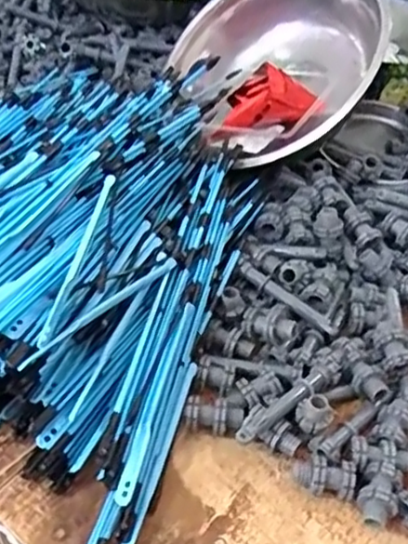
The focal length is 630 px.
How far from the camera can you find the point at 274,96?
57.3 cm

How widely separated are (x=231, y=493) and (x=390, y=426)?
0.11 m

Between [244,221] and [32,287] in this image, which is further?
[244,221]

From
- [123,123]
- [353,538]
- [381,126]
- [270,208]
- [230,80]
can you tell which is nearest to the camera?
[353,538]

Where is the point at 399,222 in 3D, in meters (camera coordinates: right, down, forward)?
(0.166, -0.041, 0.546)

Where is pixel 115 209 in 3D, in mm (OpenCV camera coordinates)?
(-62, -43, 449)

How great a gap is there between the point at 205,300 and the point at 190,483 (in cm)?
12.9

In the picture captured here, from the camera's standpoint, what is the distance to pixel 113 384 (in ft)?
1.34

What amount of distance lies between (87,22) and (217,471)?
0.62 meters

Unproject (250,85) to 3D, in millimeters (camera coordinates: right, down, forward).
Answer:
(42, -169, 593)

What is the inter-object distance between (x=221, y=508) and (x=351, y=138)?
47.4 cm

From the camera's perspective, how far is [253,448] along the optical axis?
0.41 m

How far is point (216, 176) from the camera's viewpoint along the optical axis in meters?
0.52

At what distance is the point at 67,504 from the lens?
0.38 meters

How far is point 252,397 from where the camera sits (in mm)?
420

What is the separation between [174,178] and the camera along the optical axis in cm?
51.1

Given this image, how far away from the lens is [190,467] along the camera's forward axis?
0.40m

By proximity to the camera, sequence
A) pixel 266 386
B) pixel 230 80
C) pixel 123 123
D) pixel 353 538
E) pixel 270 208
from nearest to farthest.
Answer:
pixel 353 538 < pixel 266 386 < pixel 123 123 < pixel 270 208 < pixel 230 80

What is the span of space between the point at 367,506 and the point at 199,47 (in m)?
0.49

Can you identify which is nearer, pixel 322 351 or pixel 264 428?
pixel 264 428

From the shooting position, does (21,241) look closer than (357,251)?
Yes

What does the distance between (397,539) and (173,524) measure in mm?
137

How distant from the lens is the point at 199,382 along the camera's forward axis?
0.43 metres
